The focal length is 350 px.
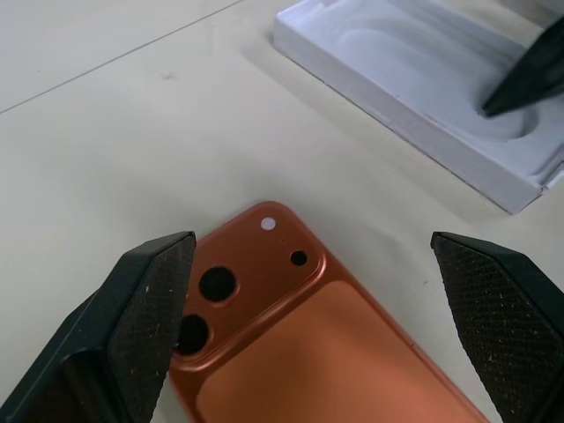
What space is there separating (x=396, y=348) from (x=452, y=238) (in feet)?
0.17

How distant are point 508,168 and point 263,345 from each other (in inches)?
5.32

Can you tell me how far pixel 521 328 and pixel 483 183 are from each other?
12.6cm

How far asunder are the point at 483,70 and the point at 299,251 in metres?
0.18

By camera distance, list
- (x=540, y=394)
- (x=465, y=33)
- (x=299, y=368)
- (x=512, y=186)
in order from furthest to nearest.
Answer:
(x=465, y=33) > (x=512, y=186) > (x=299, y=368) > (x=540, y=394)

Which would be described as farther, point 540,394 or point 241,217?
point 241,217

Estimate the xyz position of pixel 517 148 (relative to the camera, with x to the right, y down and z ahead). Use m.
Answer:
(0.128, -0.035, 0.188)

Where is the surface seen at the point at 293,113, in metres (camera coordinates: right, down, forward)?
(0.006, -0.059, 0.204)

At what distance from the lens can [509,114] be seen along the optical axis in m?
0.20

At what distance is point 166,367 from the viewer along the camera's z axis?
77 mm

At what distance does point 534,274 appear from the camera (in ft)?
0.23

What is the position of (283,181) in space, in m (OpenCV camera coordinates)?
(0.000, -0.016, 0.177)

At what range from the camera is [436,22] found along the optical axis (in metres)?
0.24

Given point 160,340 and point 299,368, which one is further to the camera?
point 299,368

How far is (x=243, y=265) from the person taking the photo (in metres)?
0.14

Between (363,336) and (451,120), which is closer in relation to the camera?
(363,336)

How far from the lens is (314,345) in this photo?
0.421 feet

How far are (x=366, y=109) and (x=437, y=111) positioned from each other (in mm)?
42

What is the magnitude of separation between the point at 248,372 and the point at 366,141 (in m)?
0.13

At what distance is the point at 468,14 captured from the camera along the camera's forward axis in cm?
24.8

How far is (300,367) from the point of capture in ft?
0.41

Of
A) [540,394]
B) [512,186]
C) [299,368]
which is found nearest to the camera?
[540,394]

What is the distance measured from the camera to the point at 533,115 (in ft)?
0.65
